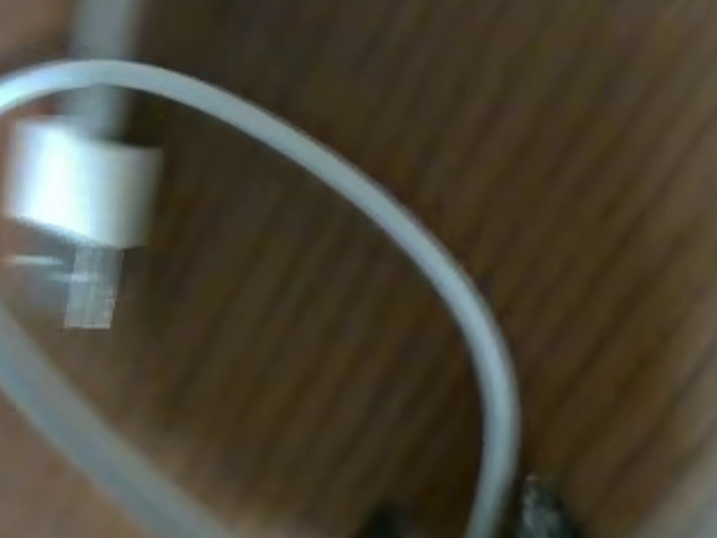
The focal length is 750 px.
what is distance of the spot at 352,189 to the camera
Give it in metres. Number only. 0.094
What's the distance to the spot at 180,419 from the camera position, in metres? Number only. 0.109
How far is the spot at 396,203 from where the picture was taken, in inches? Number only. 3.7
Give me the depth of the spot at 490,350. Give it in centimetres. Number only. 9.2
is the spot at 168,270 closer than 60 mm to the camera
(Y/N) N
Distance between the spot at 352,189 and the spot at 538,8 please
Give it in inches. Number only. 1.2
